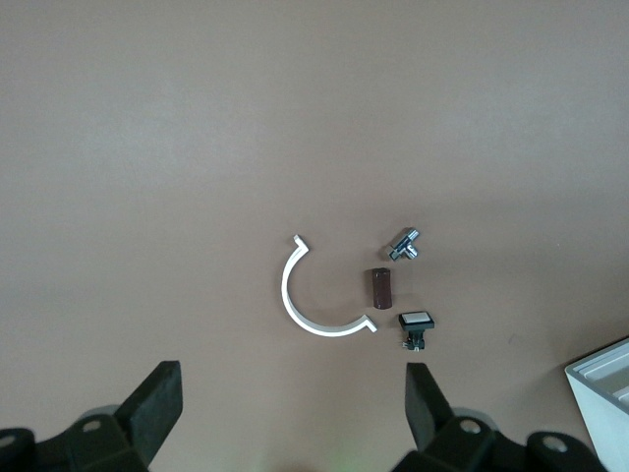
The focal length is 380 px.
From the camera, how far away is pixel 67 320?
0.609 metres

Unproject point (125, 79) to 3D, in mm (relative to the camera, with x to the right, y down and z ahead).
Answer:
(-278, -233, 546)

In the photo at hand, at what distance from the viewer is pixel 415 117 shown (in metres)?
0.577

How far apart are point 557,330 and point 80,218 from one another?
2.650ft

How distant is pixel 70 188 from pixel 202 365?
13.63 inches

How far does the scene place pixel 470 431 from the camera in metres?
0.103

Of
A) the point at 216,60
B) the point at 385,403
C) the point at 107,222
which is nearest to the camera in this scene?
the point at 216,60

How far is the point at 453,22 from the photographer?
0.554 metres

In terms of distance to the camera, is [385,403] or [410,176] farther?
[385,403]

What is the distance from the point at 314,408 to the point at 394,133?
47.7 centimetres

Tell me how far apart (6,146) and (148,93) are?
224 mm

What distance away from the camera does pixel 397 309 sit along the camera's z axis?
63.3 cm

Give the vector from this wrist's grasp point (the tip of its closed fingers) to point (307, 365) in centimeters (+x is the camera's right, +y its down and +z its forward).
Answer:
(-0.7, 14.9, 47.9)

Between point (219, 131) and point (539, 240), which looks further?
point (539, 240)

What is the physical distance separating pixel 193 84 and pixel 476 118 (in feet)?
1.404

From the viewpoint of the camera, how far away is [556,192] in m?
0.610

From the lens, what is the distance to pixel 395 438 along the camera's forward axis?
0.677 meters

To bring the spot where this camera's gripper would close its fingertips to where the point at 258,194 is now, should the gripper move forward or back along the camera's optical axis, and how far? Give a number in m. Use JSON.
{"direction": "forward", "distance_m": 0.422}

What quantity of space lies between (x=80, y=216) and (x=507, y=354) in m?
0.738

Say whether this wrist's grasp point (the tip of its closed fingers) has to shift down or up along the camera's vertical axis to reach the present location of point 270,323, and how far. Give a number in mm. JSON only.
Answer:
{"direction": "down", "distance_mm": 74}

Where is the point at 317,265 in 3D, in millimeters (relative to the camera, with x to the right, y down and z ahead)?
(0, 40, 612)

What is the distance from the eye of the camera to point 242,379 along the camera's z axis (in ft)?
2.106

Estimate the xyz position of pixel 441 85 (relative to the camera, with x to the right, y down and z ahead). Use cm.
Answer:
(18.7, -23.3, 57.0)

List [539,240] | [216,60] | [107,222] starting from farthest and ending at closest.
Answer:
[539,240], [107,222], [216,60]

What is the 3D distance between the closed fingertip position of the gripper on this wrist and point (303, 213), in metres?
0.444

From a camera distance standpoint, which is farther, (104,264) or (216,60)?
(104,264)

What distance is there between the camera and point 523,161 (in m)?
0.598
